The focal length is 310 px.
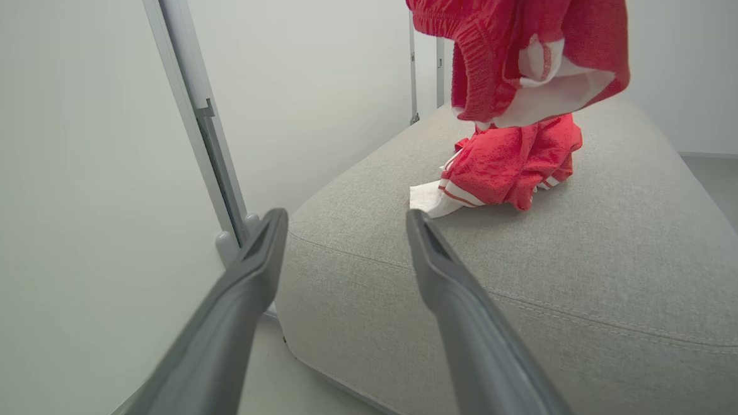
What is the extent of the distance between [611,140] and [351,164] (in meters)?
0.739

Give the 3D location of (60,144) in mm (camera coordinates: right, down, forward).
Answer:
(-417, -85, 383)

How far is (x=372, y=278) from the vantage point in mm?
358

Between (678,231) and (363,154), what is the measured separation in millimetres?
927

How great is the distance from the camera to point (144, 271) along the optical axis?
0.511m

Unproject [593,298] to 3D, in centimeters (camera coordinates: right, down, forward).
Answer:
(19.3, 7.8, 26.9)

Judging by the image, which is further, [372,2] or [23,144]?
[372,2]

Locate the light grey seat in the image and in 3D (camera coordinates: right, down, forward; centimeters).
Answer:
[585,262], at (20.1, 5.1, 29.1)

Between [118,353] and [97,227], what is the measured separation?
0.220m

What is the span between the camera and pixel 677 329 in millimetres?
240

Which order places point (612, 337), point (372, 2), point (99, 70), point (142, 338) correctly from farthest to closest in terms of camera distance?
point (372, 2) → point (142, 338) → point (99, 70) → point (612, 337)

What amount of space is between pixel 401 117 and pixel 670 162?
1.064m

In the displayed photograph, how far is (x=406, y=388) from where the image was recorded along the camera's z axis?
380 millimetres

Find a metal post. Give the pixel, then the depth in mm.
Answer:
(205, 124), 576 mm

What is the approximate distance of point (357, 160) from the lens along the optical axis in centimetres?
110.8

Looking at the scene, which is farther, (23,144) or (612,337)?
(23,144)

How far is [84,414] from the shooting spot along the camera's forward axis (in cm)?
45.2

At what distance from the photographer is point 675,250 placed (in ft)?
0.939

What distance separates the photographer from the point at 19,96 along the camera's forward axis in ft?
1.107
